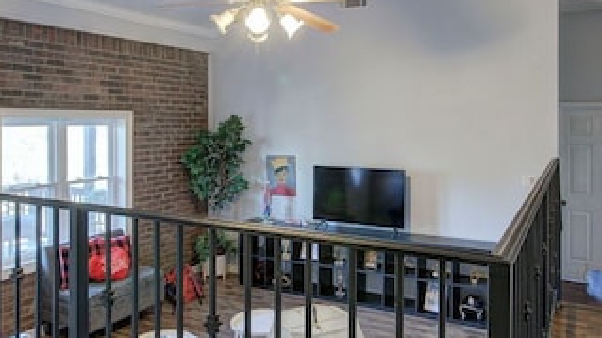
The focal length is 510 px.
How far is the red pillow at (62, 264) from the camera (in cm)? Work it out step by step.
Endpoints: (63, 244), (63, 289)
Actual size ~ 40.8 cm
Size in the image = 289 - 244 = 45 px
Depth = focal length * actual size / size in the image = 510 * 40.8 / 45 = 462.4 cm
